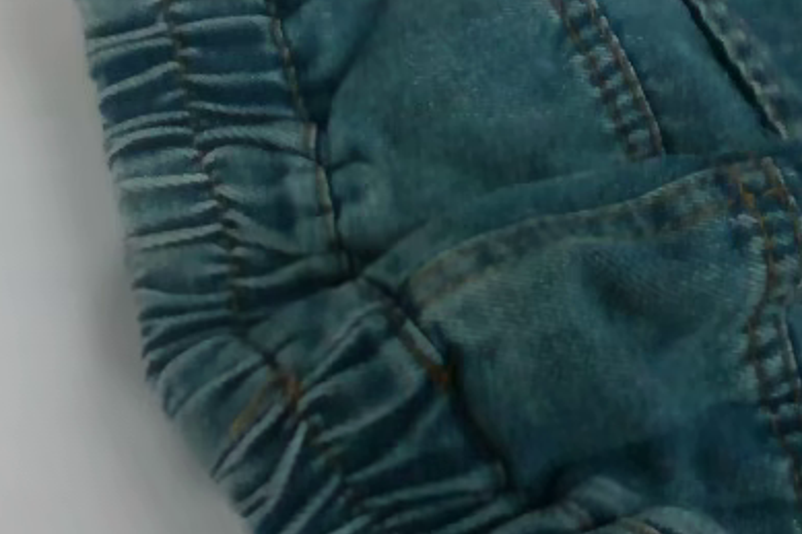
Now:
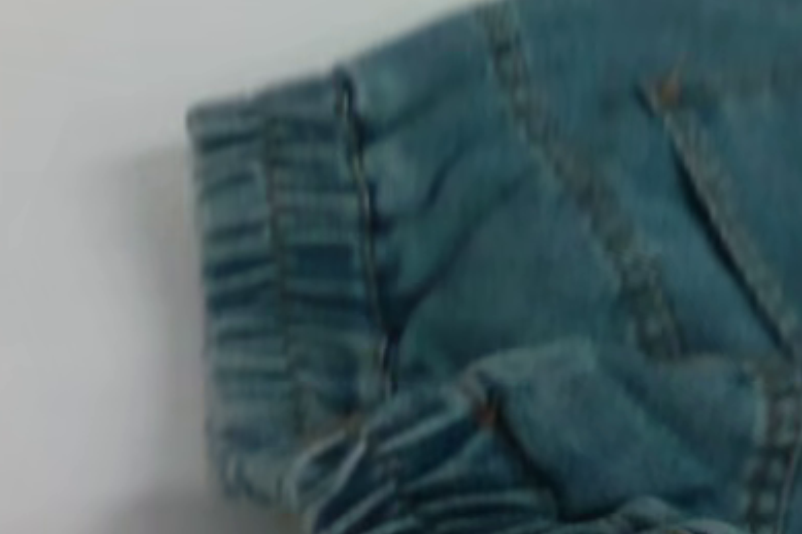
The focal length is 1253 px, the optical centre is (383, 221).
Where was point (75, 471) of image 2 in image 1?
out of view
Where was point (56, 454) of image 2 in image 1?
out of view
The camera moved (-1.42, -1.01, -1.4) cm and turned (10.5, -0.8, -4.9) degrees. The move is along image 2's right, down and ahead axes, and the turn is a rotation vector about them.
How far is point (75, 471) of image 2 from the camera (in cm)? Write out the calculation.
Match in image 1: out of view, so can't triangulate
Depth by eye ≈ 27.6 cm
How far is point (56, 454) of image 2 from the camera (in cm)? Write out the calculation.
Match in image 1: out of view, so can't triangulate
Depth by eye ≈ 27.8 cm
